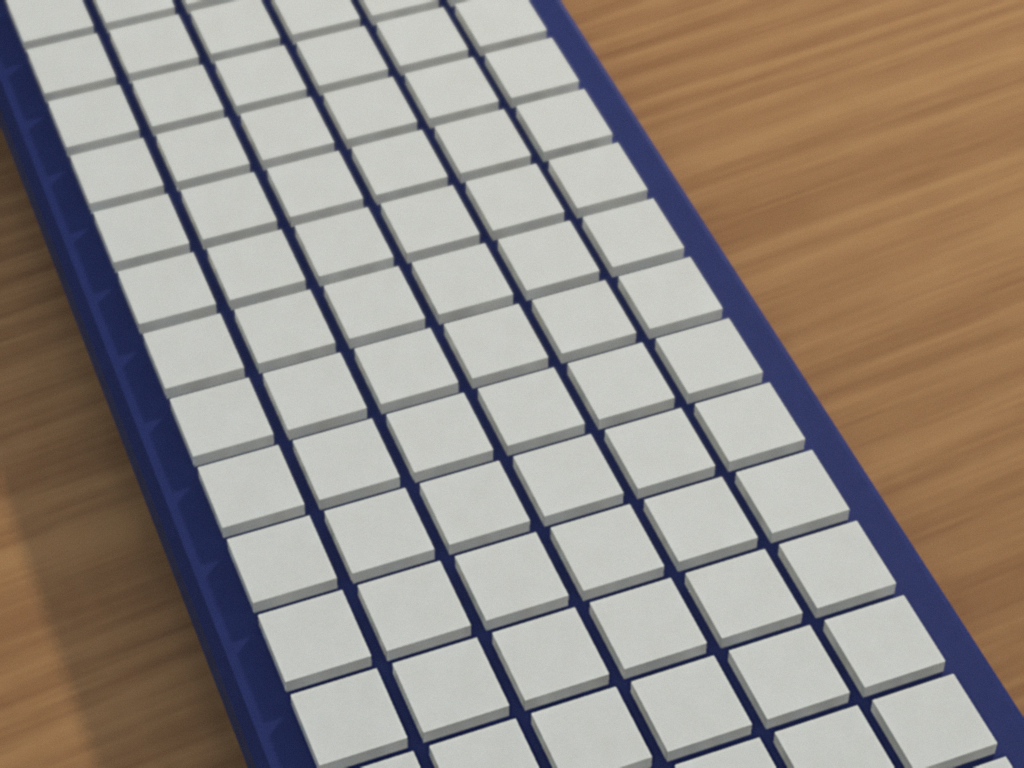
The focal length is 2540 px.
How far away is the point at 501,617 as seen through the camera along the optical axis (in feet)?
1.51

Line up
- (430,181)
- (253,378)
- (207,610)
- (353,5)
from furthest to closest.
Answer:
1. (353,5)
2. (430,181)
3. (253,378)
4. (207,610)

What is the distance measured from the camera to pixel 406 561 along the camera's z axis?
1.540 ft

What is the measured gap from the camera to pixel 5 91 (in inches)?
22.15

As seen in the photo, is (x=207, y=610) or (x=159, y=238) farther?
(x=159, y=238)

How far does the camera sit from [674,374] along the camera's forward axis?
0.50 meters

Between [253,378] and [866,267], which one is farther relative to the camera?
[866,267]

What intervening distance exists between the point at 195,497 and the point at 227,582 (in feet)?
0.07

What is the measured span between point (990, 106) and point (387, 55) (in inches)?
5.45

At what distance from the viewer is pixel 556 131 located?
1.805 ft

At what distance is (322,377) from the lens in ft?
1.64

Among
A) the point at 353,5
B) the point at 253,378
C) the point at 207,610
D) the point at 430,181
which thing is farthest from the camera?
the point at 353,5

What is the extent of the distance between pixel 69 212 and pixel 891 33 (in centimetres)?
19.9

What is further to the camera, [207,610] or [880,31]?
[880,31]

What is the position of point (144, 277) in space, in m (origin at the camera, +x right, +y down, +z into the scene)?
(-0.075, -0.022, 0.518)

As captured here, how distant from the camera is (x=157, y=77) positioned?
56.2cm

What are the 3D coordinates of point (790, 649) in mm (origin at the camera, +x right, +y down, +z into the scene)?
(50, 47, 455)

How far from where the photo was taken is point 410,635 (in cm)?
45.6

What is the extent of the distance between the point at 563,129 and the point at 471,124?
20 millimetres

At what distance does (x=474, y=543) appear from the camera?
47.3cm

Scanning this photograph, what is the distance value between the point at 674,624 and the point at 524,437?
0.05 meters

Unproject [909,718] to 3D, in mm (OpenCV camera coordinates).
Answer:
(69, 58, 444)

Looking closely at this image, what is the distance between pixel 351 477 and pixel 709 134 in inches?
5.56
